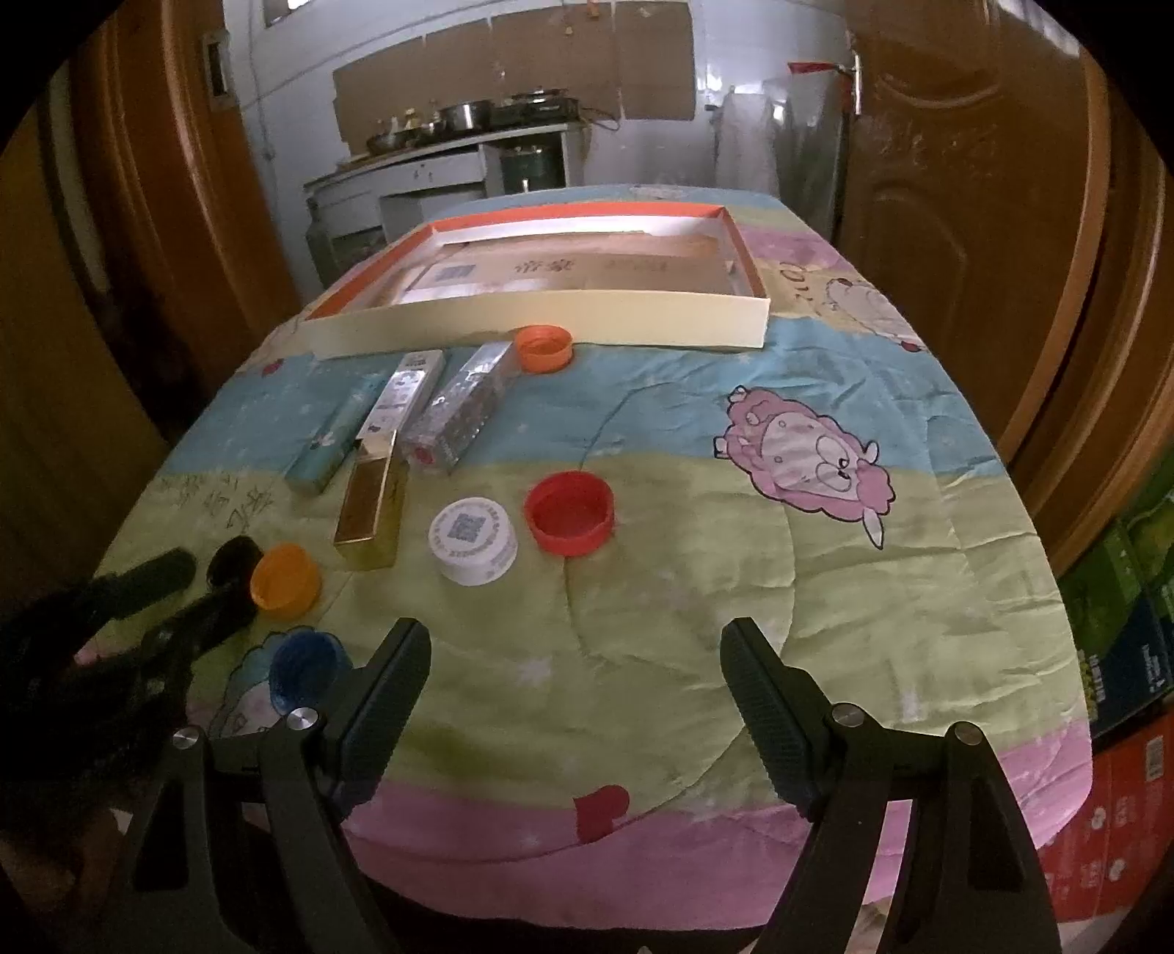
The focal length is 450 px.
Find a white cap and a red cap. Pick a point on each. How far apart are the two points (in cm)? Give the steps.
White cap: at (474, 540), depth ≈ 14.7 cm
Red cap: at (571, 511), depth ≈ 15.8 cm
Difference in the image plane ≈ 3.3 cm
Depth difference = 15.8 - 14.7 = 1.1 cm
Distance = sqrt(difference in the image plane^2 + depth difference^2) = sqrt(3.3^2 + 1.1^2) = 3.5 cm
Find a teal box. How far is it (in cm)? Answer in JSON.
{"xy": [327, 445], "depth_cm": 19.7}
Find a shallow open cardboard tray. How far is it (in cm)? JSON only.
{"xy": [544, 323], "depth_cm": 23.7}
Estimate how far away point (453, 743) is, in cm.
11.4
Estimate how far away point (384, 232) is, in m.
1.617
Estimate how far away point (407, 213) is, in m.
1.676
